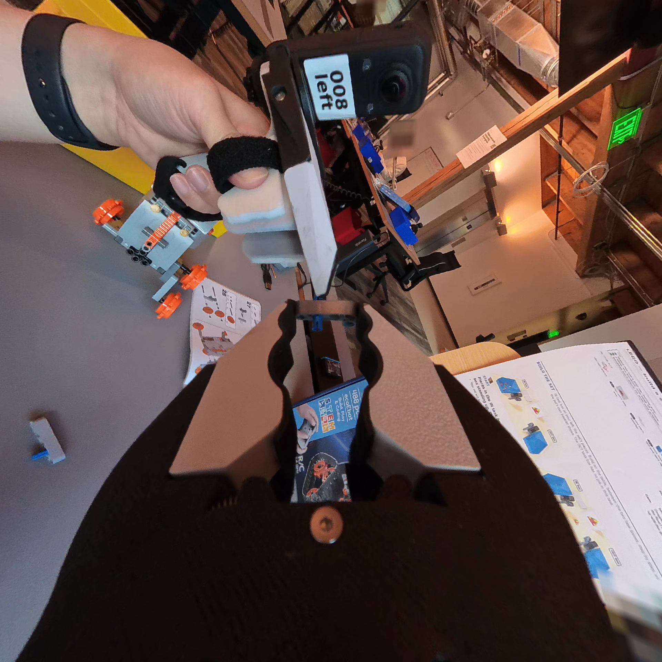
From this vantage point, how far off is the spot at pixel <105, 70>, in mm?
164 mm

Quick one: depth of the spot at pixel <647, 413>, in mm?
396 mm

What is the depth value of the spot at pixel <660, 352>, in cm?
317.7 cm

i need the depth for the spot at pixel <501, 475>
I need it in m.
0.062 m

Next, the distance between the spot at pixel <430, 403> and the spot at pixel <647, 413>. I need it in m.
0.538 m

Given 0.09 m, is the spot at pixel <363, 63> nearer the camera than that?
no

